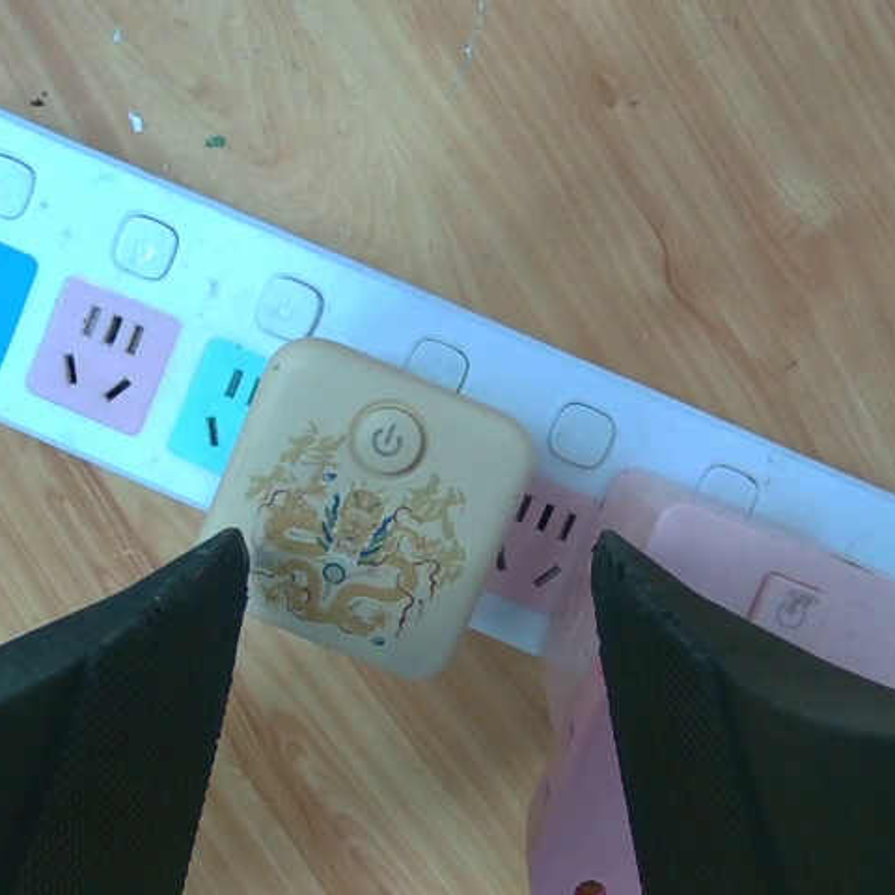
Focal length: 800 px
[request] Compare the beige cube plug and the white power strip: which one is farther from the gripper's fingertips?
[reply] The white power strip
[request] For a robot that picked up the beige cube plug, which way would it carry it to reach the pink adapter, left or right in the frame?
[reply] Right
[request] To put the pink adapter at the beige cube plug, which way in the frame must it move? Answer with up or down.
[reply] Up
